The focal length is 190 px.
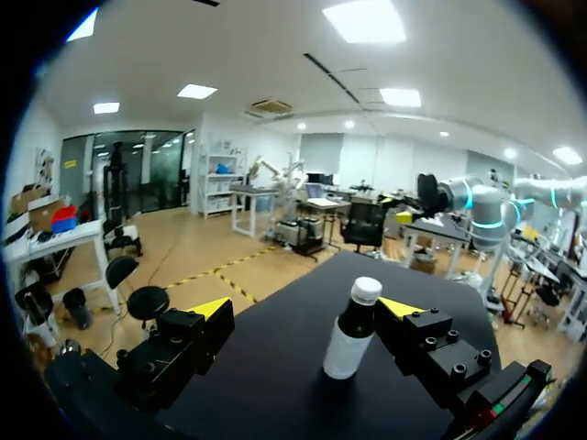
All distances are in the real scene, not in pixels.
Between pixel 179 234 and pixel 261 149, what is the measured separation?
8.630 ft

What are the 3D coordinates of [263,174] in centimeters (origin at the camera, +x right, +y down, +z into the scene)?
(-68.9, -100.3, 373.0)

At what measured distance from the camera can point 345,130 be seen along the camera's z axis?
3.582 meters

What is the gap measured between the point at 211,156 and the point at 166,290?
2.808 metres

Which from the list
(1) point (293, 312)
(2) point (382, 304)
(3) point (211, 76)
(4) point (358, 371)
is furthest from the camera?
(3) point (211, 76)

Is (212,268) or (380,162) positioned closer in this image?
(212,268)

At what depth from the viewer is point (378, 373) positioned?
27.4 cm

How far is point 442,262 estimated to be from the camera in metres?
2.401

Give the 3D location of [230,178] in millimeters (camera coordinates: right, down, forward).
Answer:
(-1459, -1010, 3931)

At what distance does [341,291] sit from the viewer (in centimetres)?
56.2

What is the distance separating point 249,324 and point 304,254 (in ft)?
6.800

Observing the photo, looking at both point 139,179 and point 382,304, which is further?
point 139,179

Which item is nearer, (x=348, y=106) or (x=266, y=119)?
(x=348, y=106)

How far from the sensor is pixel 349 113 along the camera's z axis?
275.3 cm

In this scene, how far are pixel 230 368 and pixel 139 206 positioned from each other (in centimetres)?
523.0

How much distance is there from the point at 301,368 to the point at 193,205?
445.7cm

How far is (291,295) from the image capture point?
0.529 meters

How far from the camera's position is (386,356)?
319mm

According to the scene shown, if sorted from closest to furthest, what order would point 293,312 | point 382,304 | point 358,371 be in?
point 382,304 < point 358,371 < point 293,312

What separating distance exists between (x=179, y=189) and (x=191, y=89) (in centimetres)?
301.7

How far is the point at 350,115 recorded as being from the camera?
9.096 feet

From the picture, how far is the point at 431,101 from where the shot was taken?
5.313 ft

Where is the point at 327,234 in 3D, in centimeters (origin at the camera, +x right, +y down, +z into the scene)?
(47.1, 14.5, 309.0)
